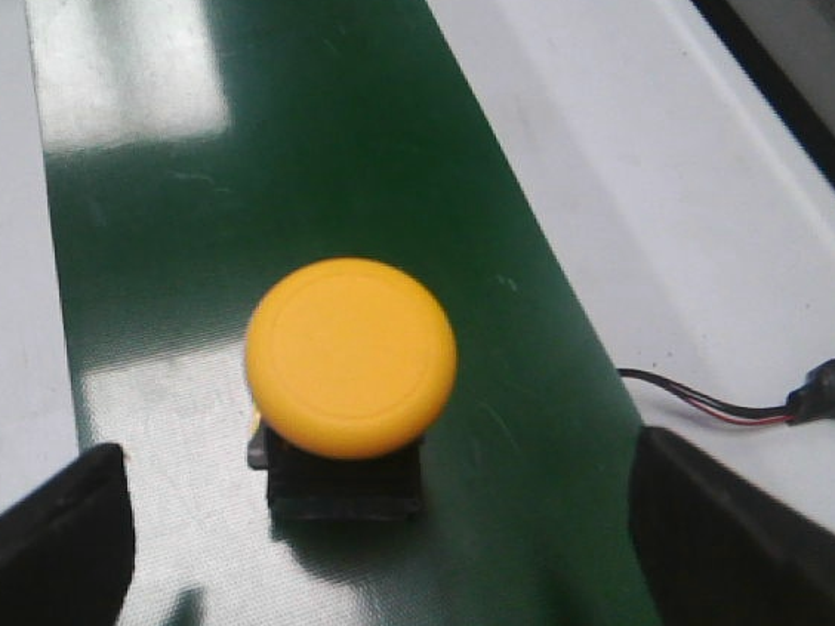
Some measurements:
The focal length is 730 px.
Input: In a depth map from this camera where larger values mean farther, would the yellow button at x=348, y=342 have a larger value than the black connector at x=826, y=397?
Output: No
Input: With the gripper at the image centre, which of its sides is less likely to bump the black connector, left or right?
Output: Left
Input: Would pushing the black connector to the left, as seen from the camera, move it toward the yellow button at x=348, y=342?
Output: Yes
